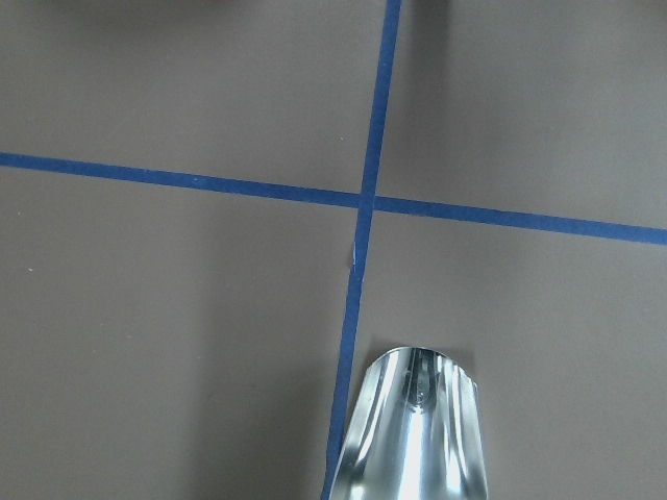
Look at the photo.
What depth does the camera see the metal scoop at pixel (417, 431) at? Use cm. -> 31.7cm
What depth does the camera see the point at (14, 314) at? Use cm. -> 36.4cm
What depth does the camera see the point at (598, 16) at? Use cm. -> 32.1cm
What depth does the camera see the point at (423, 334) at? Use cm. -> 33.5cm
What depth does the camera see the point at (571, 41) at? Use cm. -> 32.3cm
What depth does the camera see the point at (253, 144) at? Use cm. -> 34.5cm
